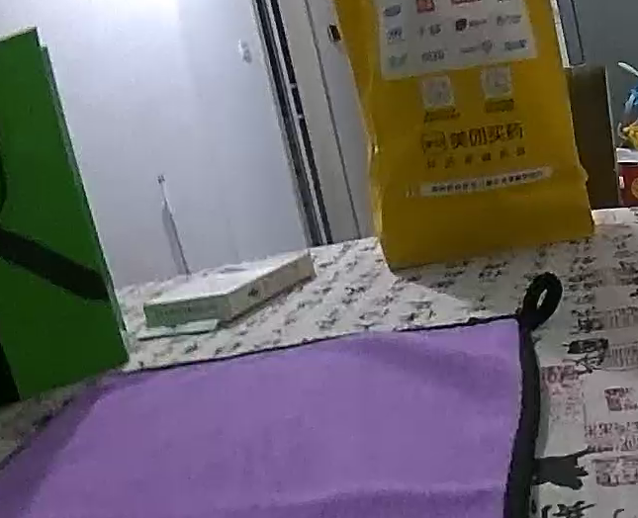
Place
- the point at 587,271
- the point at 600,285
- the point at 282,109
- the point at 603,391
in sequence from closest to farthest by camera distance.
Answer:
the point at 603,391
the point at 600,285
the point at 587,271
the point at 282,109

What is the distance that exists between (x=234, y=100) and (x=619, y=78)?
1.682 m

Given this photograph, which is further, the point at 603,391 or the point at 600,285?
the point at 600,285

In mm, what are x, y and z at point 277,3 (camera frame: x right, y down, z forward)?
(-259, -1508, 4112)

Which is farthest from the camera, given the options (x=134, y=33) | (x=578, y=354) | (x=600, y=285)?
(x=134, y=33)

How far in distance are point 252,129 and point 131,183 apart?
0.657m

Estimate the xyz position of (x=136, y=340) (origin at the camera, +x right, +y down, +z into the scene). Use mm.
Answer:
(-154, 64, 612)

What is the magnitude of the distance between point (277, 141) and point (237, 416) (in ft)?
11.374

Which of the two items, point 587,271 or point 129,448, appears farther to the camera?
point 587,271

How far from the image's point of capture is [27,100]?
1.678 ft

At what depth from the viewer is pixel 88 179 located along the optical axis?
3.223 metres

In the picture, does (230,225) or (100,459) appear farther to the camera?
(230,225)

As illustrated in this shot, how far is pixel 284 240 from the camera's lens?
11.898 feet

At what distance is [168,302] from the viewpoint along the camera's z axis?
61.6 cm

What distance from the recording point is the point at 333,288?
61.3 centimetres

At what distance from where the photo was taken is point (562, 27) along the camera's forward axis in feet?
9.823

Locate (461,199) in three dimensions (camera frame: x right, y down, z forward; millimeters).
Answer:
(114, -51, 596)

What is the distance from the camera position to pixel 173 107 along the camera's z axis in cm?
306.6

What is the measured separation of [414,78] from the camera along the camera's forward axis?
568mm

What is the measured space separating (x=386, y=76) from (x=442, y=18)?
0.218 feet

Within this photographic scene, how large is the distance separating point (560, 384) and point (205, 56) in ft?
10.023

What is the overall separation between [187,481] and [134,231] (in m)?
3.028

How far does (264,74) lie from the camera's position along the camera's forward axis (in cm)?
369.8
